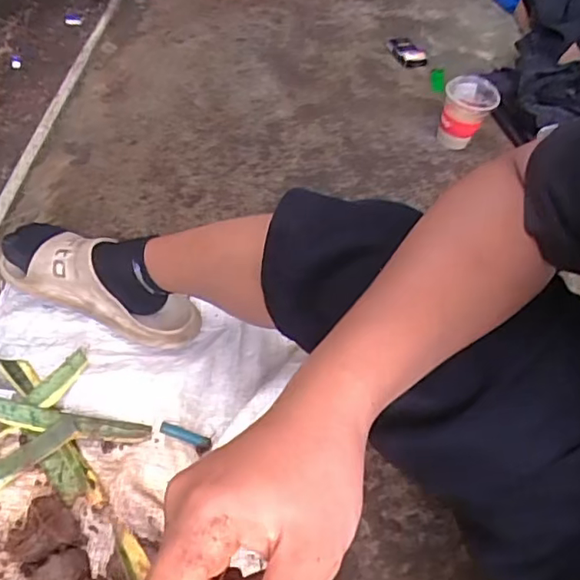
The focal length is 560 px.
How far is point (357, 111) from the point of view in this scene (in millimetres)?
1157

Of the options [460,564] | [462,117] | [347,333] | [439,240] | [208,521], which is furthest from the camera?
[462,117]

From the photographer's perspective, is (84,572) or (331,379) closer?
(331,379)

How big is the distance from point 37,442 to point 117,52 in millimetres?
818

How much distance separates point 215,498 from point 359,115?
1.036m

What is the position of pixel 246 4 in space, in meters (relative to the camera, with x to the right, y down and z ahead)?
(-0.112, -0.734, 1.396)

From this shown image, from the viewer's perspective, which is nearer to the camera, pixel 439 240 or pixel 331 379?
pixel 331 379

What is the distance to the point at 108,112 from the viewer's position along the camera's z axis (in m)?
1.041

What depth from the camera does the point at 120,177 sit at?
37.58 inches

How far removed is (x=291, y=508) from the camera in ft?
0.785

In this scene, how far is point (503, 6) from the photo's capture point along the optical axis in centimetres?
150.6

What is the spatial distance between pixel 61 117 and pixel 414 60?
0.828 m

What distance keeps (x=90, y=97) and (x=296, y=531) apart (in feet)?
3.324

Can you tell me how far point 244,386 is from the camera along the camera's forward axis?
73.6 centimetres

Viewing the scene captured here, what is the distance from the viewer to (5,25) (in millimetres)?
1072

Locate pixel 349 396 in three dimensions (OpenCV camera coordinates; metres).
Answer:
(0.028, 0.050, 0.278)

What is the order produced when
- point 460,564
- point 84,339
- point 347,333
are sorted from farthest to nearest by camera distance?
1. point 84,339
2. point 460,564
3. point 347,333

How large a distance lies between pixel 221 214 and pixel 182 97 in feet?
1.128

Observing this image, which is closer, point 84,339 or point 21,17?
point 84,339

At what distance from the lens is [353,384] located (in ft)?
0.927

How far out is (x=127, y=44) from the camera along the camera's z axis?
1.126 metres

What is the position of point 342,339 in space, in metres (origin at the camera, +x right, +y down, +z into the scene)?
(0.027, 0.026, 0.306)

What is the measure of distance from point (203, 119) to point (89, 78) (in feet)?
0.813
